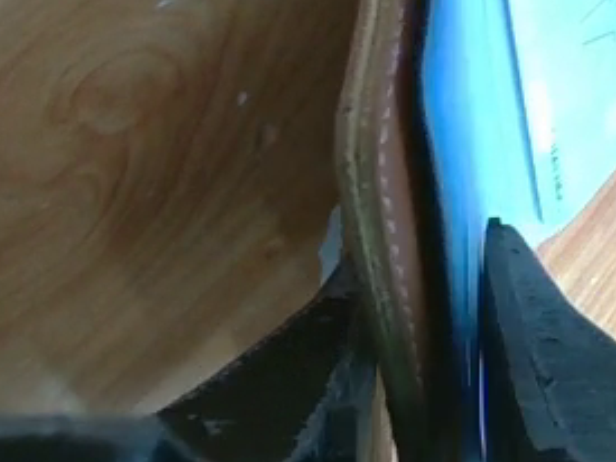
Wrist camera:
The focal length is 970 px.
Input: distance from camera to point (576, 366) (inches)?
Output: Somewhere near 3.5 inches.
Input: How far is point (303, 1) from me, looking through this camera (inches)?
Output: It's roughly 5.4 inches from the lens.
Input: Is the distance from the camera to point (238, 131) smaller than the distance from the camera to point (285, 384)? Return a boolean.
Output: false
